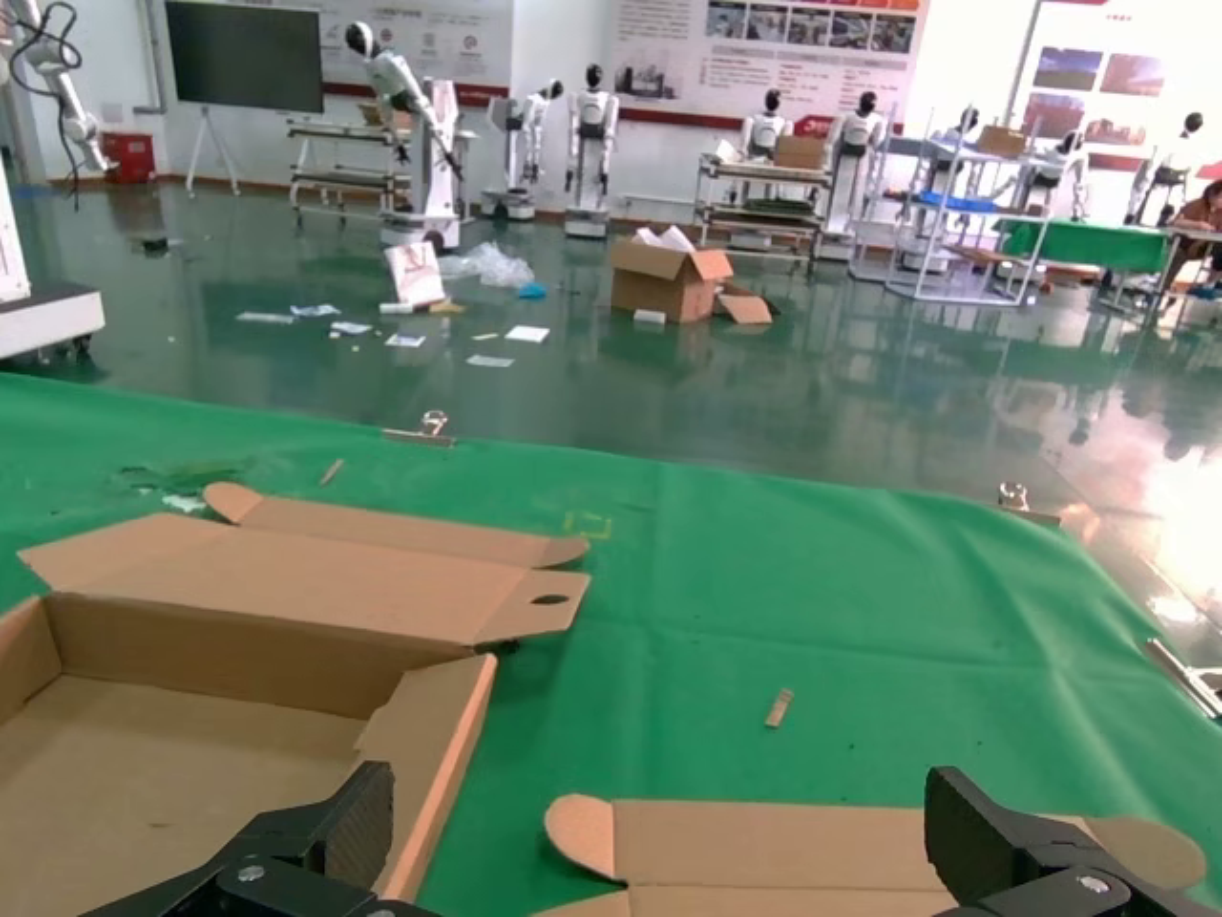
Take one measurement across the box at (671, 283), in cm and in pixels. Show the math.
Real size ≈ 56.2 cm
Opposite edges: (614, 277), (715, 288)
Size in the image = √((715 − 614)² + (288 − 277)²) = 102 px
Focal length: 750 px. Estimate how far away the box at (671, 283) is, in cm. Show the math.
Distance = focal length × real size ÷ size in the image = 750 × 56.2 ÷ 102 = 413.2 cm
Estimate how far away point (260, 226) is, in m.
5.145
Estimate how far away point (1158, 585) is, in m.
2.065
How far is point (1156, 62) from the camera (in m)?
4.889
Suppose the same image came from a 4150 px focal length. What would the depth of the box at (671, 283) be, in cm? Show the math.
Distance = focal length × real size ÷ size in the image = 4150 × 56.2 ÷ 102 = 2286.6 cm
